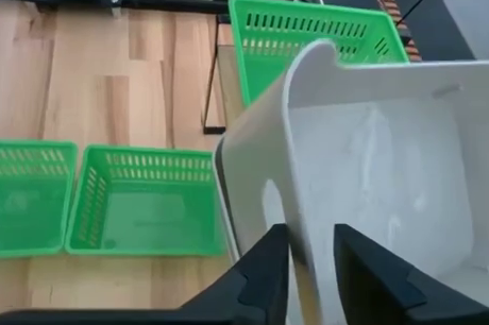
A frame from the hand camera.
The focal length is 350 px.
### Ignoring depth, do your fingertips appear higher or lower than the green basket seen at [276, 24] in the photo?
lower

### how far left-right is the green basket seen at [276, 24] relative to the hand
1.6 centimetres to the left

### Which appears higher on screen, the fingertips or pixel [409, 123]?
pixel [409, 123]

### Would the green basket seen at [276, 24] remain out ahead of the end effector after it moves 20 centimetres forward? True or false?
true

